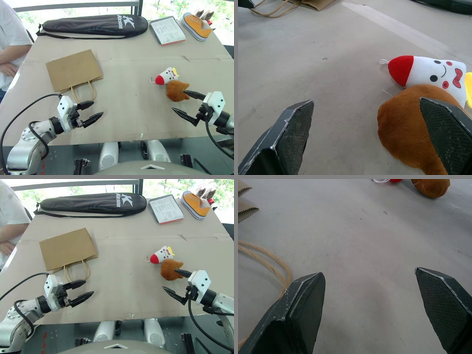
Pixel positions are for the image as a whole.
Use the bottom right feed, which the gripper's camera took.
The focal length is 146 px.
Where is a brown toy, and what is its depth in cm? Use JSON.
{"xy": [430, 186], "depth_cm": 28.3}
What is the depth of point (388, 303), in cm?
12.8
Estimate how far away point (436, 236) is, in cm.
21.6
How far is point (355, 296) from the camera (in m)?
0.125
